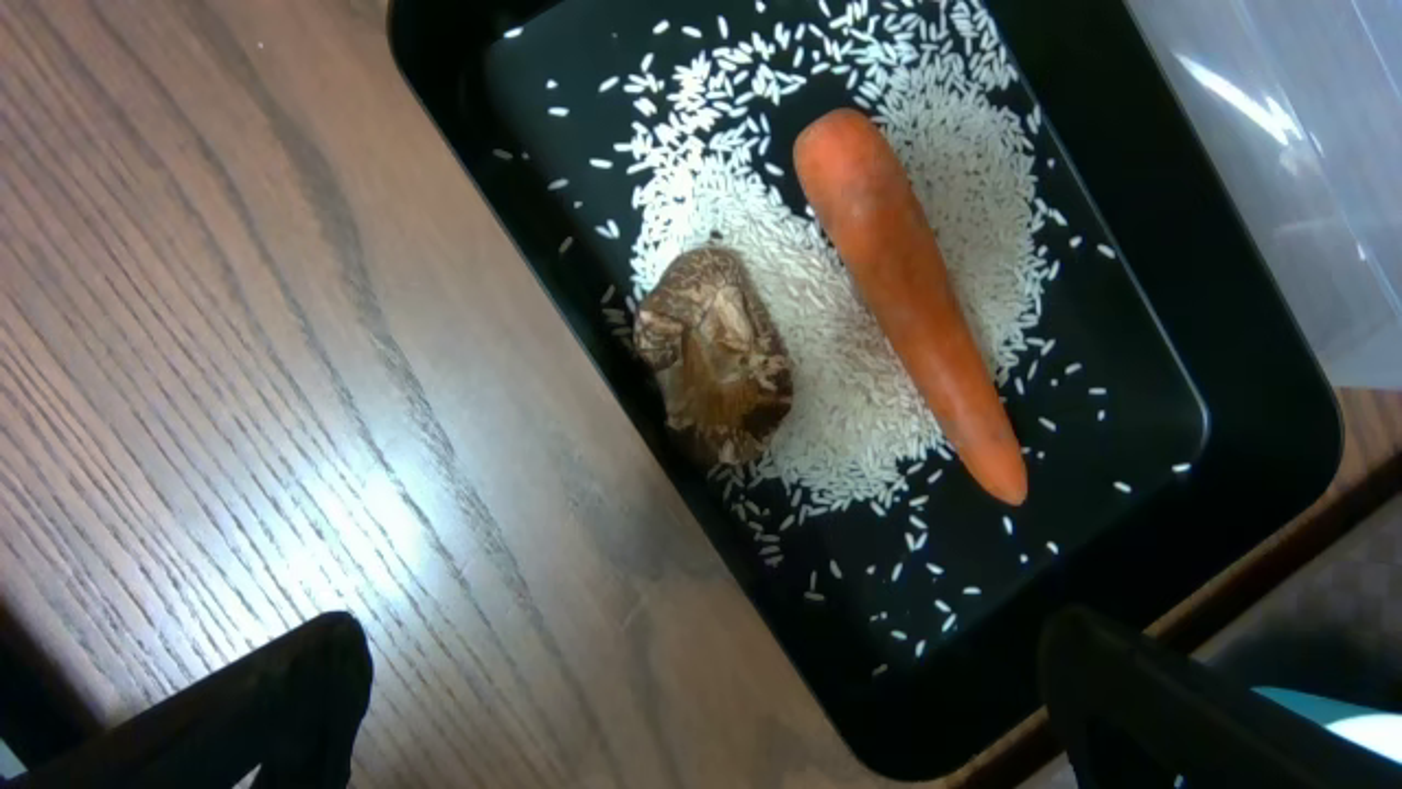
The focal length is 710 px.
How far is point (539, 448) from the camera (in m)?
0.23
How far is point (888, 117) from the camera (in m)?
0.24
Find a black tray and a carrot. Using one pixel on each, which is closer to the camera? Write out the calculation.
Black tray: at (1205, 362), depth ≈ 24.8 cm
Carrot: at (855, 178), depth ≈ 20.8 cm
Comparison: 20.8 < 24.8
Answer: carrot
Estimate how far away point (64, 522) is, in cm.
21.2
